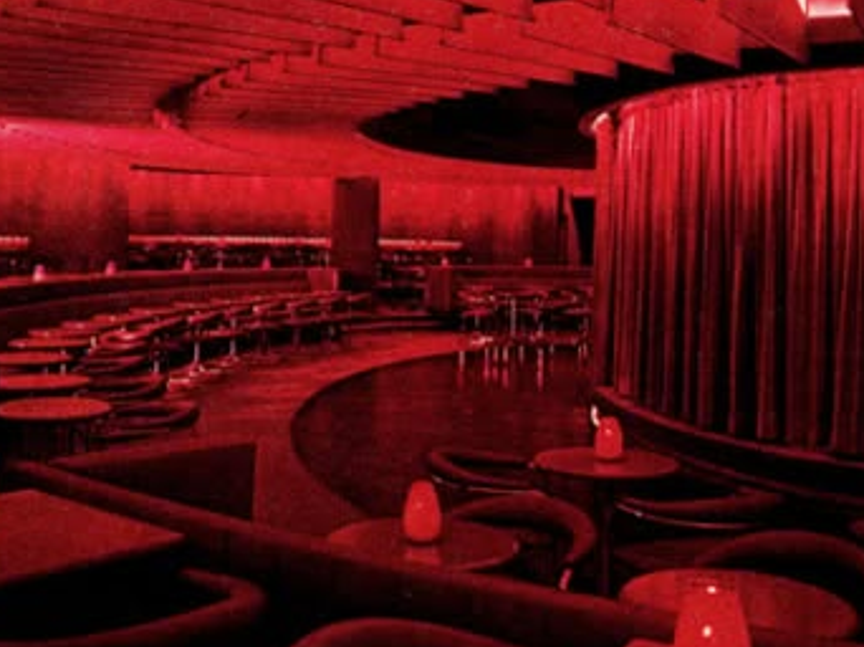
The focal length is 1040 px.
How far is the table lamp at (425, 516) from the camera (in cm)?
277.3
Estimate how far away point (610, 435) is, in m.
3.839
